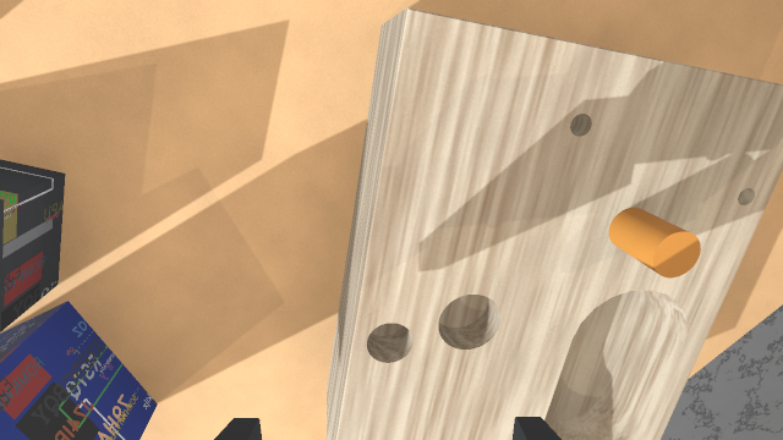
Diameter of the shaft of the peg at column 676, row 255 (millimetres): 15 mm
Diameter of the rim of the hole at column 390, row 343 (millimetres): 17 mm
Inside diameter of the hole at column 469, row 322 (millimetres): 23 mm
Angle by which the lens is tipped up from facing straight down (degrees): 21°
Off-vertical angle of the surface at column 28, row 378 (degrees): 0°
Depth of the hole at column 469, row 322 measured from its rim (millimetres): 15 mm
